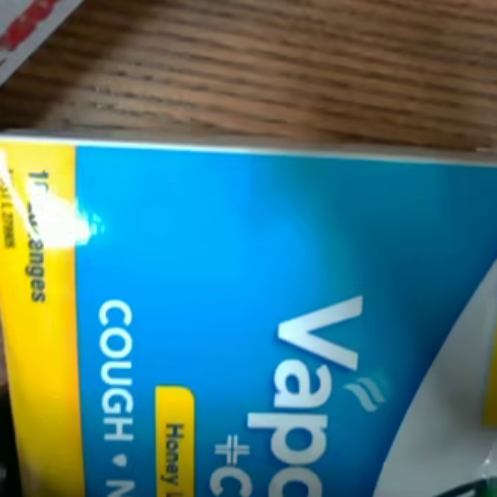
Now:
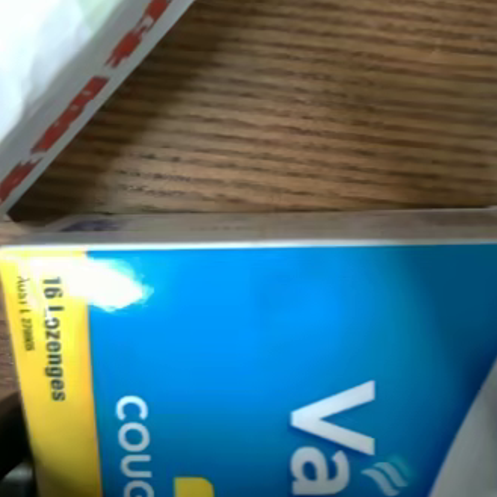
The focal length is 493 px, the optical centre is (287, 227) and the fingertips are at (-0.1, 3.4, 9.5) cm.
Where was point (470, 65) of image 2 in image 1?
[449, 1]
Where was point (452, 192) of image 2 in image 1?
[425, 130]
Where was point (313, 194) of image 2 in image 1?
[287, 123]
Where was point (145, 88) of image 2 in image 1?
out of view
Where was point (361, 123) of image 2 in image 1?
[340, 53]
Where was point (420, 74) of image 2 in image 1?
[400, 7]
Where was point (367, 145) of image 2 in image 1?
[343, 76]
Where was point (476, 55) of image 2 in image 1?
out of view
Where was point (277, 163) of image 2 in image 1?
[251, 89]
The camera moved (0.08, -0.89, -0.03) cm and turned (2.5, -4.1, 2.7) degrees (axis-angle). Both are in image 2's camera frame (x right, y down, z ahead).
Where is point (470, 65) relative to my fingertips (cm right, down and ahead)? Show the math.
Match in image 1: (449, 1)
Lens distortion: small
Corrected for the turn = (449, 1) rotated by (-2.5, 4.1, -2.7) degrees = (475, 13)
Parallax in y = 13 - 65 = -52 px
Pixels from centre = 13 - 227 = -214 px
Depth = (focal length · move down - pixels from centre · move ahead) / parallax = (493 · (-0.89) - (-214) · (-0.03)) / (-52) = (-438.77 - 6.42) / (-52) = -445.19 / (-52) = 8.6 cm
Right of the camera = (x - centre x) · depth / focal length = (470 - 287) · 8.6 / 493 = 3.2 cm
Down from the camera = (y - centre y) · depth / focal length = (65 - 227) · 8.6 / 493 = -2.8 cm
From the fingertips = (right, down, depth) - fingertips = (3.2, -2.8, 8.6) - (-0.1, 3.4, 9.5) = (3.3, -6.2, -0.9) cm
Between the fingers? no
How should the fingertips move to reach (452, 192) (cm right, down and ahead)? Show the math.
Match in image 1: (425, 130)
Lens distortion: small
Corrected for the turn = (425, 130) rotated by (-2.5, 4.1, -2.7) degrees = (458, 143)
Parallax in y = 143 - 192 = -49 px
Pixels from centre = 143 - 227 = -84 px
Depth = (focal length · move down - pixels from centre · move ahead) / parallax = (493 · (-0.89) - (-84) · (-0.03)) / (-49) = (-438.77 - 2.52) / (-49) = -441.29 / (-49) = 9.0 cm
Right of the camera = (x - centre x) · depth / focal length = (452 - 287) · 9.0 / 493 = 3.0 cm
Down from the camera = (y - centre y) · depth / focal length = (192 - 227) · 9.0 / 493 = -0.6 cm
From the fingertips = (right, down, depth) - fingertips = (3.0, -0.6, 9.0) - (-0.1, 3.4, 9.5) = (3.1, -4.0, -0.5) cm
Between the fingers? no
